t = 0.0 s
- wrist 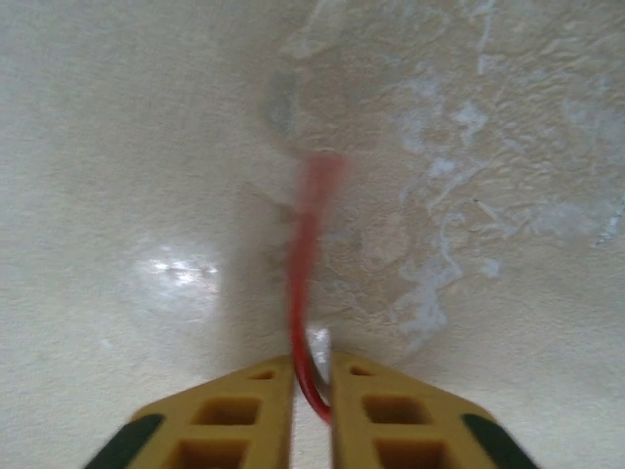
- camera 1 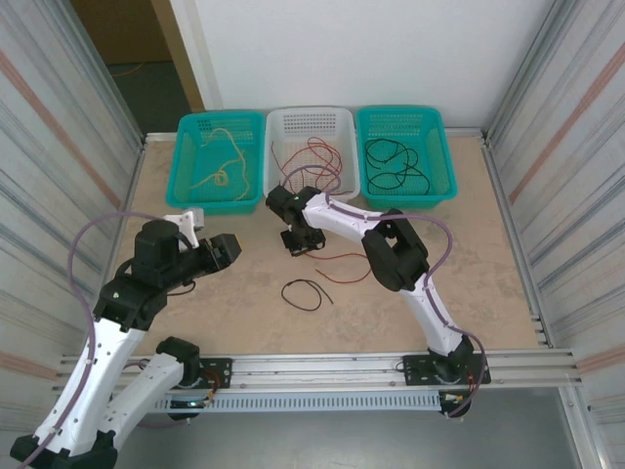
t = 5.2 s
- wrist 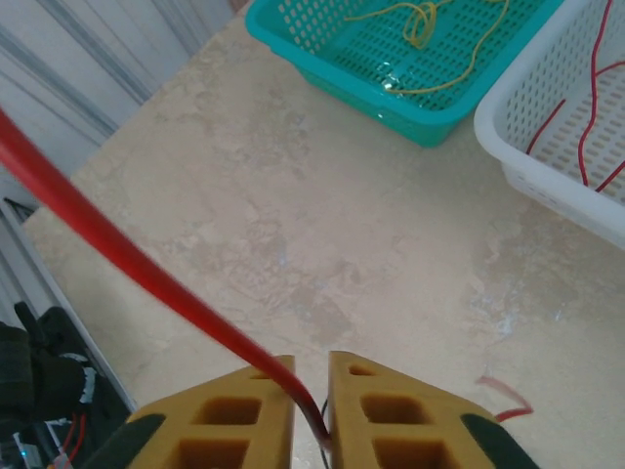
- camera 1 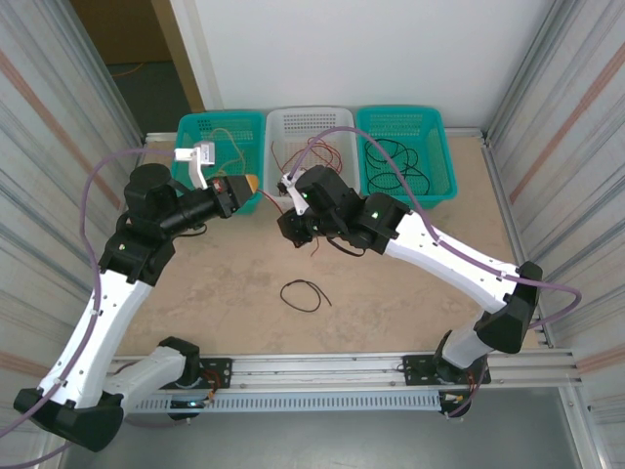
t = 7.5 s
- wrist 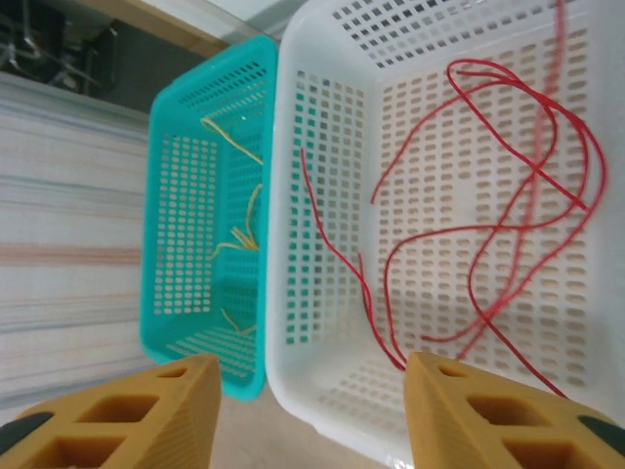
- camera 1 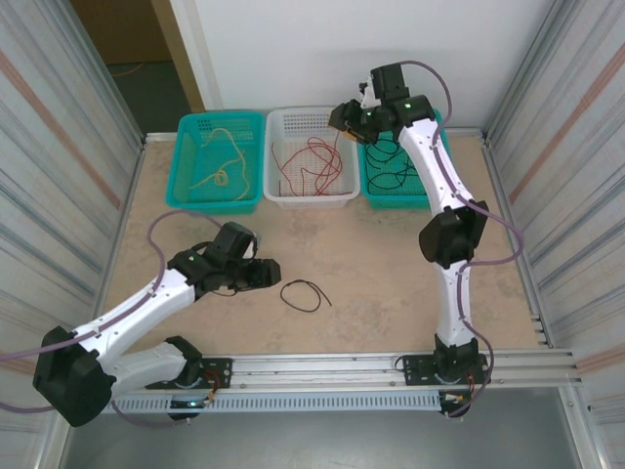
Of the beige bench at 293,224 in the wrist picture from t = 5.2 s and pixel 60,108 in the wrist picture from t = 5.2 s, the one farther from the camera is pixel 60,108 in the wrist picture from t = 5.2 s.
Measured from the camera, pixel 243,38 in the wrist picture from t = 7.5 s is 553 mm away.
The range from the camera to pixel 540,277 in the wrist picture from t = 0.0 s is 83 mm.
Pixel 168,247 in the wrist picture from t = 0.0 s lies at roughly 83 mm from the camera.
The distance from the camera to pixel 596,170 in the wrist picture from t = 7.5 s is 258 mm.
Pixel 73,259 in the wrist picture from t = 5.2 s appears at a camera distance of 489 mm.
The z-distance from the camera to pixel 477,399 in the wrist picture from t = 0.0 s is 96 mm.
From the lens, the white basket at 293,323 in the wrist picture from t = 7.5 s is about 342 mm away.
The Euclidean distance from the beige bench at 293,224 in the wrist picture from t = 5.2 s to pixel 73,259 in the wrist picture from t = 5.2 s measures 295 mm.
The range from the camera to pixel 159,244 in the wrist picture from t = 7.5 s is 528 mm.
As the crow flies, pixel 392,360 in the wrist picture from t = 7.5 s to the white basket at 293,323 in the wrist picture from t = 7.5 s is 97 mm.
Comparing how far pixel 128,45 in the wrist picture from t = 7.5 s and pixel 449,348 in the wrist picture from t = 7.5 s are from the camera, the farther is pixel 128,45 in the wrist picture from t = 7.5 s.
